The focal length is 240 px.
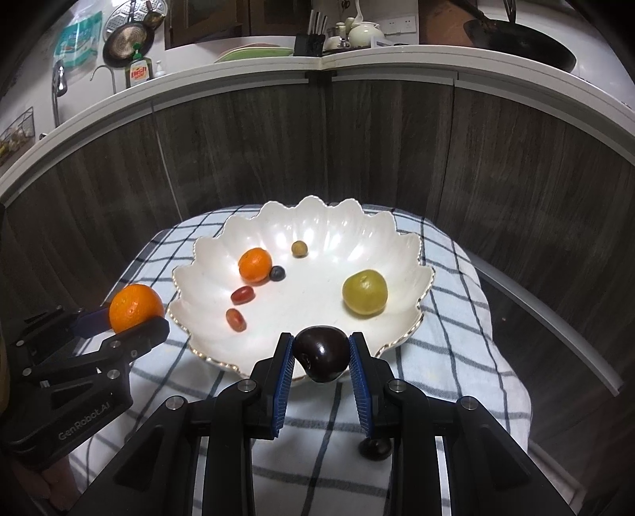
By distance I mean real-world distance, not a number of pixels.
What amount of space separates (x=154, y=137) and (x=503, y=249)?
0.73 metres

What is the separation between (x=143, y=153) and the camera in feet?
1.24

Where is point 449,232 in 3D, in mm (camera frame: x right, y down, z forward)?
(261, -83, 448)

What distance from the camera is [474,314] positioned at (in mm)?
252

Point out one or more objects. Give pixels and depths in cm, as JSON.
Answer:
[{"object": "dark plum", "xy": [322, 353], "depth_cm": 10.5}]

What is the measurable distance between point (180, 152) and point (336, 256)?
1.400ft

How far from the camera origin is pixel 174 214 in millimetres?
504

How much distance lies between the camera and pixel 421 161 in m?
0.43

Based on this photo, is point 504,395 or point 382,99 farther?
point 382,99

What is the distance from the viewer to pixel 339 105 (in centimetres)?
52.3

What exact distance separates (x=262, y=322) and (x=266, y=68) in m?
0.55

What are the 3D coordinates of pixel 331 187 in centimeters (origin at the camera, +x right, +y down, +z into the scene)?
(3.4, -26.1, 72.4)

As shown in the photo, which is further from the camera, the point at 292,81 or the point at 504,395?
the point at 292,81

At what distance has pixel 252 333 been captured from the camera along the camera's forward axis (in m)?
0.25

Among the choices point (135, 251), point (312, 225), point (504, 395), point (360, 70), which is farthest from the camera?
point (135, 251)

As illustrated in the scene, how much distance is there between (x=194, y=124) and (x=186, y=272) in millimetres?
383

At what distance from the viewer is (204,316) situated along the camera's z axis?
247 mm

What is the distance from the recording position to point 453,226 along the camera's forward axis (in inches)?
17.05
